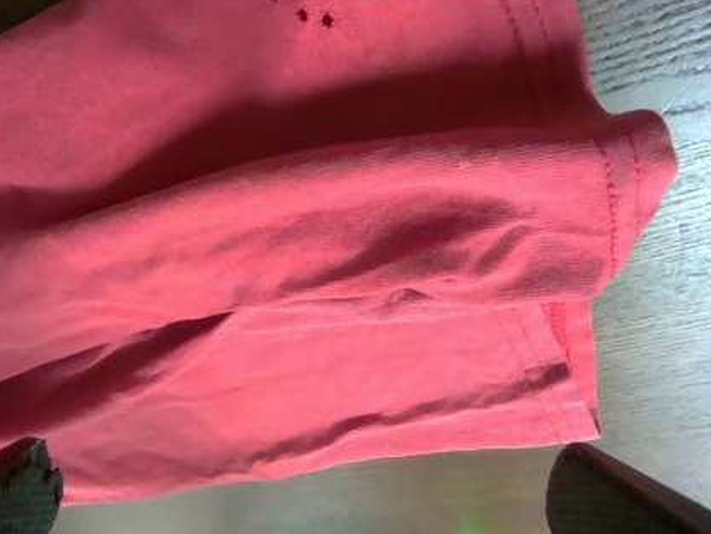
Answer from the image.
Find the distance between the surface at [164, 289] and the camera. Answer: 17.3 centimeters
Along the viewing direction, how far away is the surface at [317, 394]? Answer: 23.8 centimeters
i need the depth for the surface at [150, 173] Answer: 15.3 centimeters
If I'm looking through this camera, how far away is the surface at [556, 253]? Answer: 15.5 centimeters
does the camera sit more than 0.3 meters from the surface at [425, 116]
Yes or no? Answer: no
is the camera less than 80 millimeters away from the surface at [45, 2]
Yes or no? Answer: no
